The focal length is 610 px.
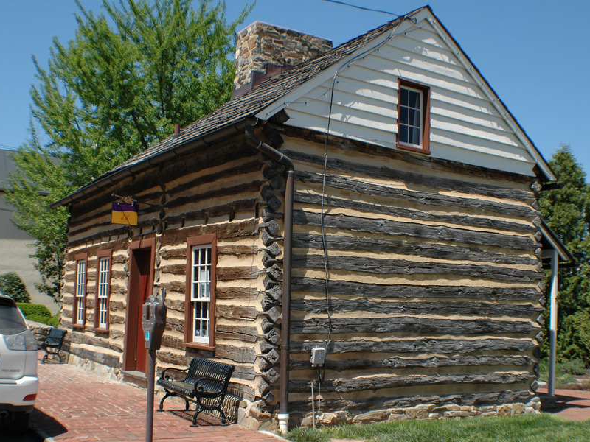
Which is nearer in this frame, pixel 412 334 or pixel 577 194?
pixel 412 334

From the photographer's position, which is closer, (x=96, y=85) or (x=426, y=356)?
(x=426, y=356)

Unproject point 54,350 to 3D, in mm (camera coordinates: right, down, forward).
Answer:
(-6728, 3628, 17152)

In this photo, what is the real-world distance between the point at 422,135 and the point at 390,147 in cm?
93

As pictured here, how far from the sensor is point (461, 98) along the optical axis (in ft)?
35.1

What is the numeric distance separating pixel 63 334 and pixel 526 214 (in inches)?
446

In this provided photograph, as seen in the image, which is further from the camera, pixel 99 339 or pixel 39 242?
pixel 39 242

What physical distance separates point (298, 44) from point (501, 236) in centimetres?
625

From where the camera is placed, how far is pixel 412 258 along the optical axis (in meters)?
9.70

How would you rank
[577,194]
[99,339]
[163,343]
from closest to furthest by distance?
[163,343], [99,339], [577,194]

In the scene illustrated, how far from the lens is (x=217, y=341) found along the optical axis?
8.99 m

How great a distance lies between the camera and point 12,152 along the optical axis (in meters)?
33.1

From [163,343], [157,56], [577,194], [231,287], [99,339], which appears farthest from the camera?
[157,56]

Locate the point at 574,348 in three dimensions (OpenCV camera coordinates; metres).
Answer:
(8.00, 3.67, 17.42)

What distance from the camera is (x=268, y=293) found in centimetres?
809

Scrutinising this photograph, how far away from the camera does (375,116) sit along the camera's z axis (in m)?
9.61

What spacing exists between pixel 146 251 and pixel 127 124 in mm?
11114

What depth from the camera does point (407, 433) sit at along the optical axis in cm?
805

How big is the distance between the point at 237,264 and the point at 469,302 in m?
4.14

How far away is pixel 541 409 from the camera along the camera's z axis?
11219 millimetres

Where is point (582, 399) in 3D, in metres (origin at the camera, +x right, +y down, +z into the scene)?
(5.91, 3.67, 12.46)

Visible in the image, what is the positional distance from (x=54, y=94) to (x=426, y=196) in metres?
16.7

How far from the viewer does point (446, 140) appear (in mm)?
10377
